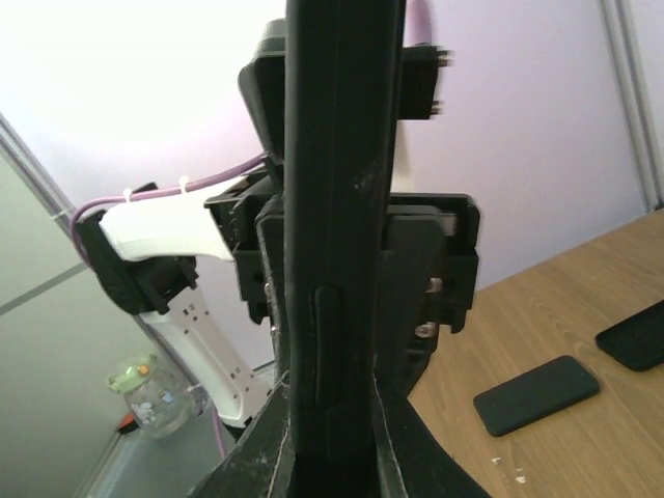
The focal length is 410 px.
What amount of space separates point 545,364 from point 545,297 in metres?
0.163

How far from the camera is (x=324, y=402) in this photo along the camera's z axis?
0.209ft

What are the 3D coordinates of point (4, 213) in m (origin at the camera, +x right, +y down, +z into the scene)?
(-0.662, -0.075, 0.807)

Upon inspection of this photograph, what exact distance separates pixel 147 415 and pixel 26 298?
37.1 cm

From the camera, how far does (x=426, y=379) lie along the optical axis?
2.133ft

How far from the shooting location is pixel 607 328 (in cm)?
56.4

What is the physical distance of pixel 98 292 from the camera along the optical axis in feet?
2.877

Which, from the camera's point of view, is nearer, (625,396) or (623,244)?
(625,396)

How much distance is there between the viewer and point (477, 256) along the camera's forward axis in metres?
0.177

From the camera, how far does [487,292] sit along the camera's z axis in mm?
771

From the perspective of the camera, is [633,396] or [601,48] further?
[601,48]

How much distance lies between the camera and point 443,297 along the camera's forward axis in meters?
0.187

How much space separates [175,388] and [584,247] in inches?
34.39

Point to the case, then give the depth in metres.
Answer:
(337,208), 0.054 metres

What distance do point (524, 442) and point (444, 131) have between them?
0.514 meters

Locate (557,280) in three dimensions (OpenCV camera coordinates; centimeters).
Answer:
(38.9, 5.2, 70.0)

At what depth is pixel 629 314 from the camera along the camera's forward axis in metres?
0.565
